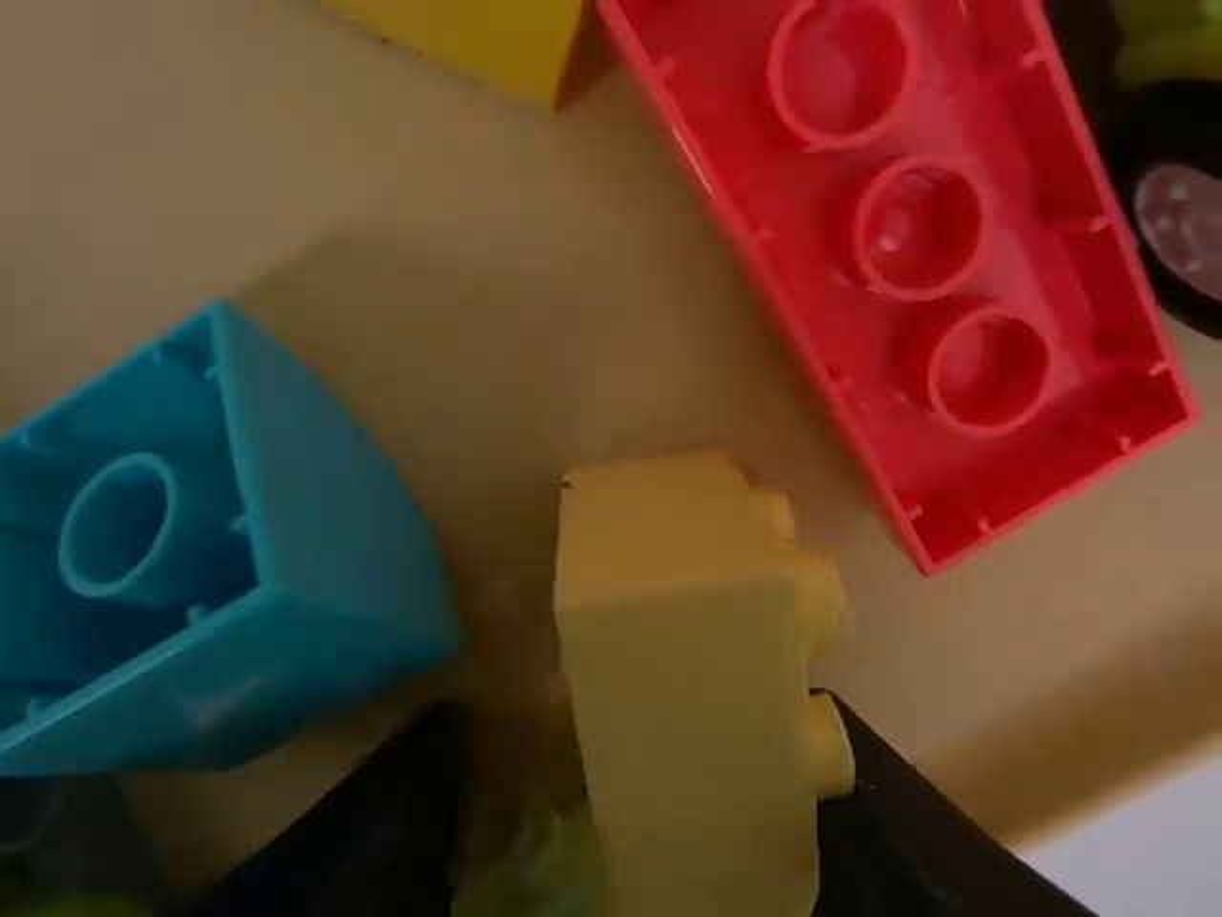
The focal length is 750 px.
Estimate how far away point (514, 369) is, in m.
0.083
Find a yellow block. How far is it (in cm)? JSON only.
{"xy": [694, 612], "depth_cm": 6.0}
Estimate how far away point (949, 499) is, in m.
0.083
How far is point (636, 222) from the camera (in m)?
0.079
